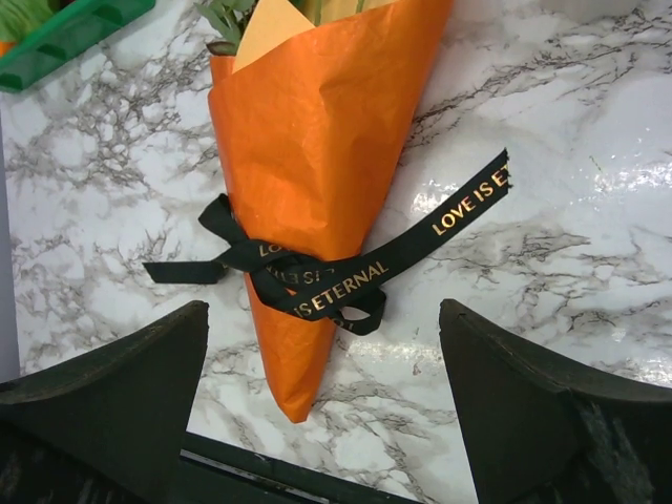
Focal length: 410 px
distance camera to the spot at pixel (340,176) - 27.6 centimetres
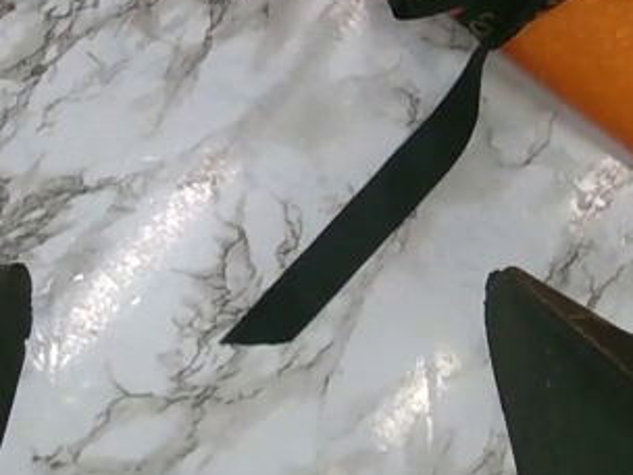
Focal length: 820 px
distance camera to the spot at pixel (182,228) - 38.6 centimetres
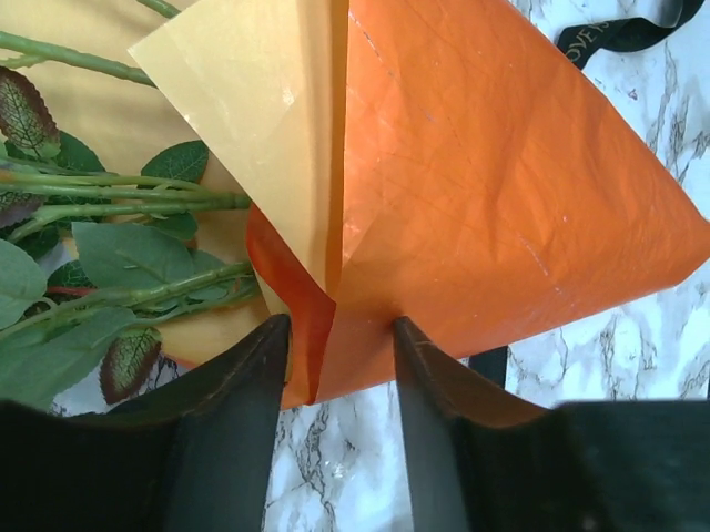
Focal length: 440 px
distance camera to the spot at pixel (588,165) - 17.5 centimetres
